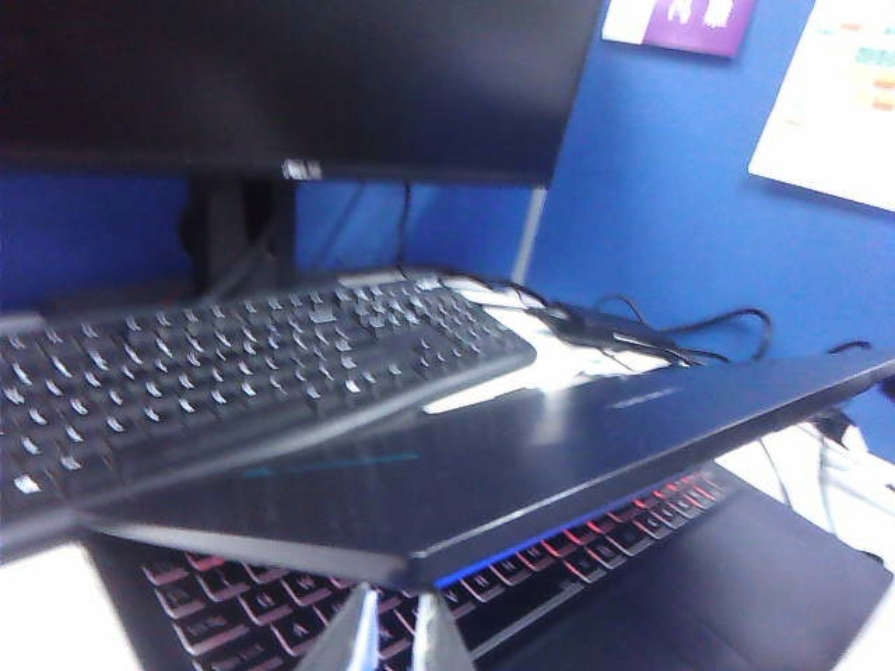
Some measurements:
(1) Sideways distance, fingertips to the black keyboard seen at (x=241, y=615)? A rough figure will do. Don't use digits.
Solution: left by three inches
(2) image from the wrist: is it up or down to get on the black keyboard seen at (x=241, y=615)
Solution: down
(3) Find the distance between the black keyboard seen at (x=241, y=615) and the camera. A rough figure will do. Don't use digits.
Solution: ten inches
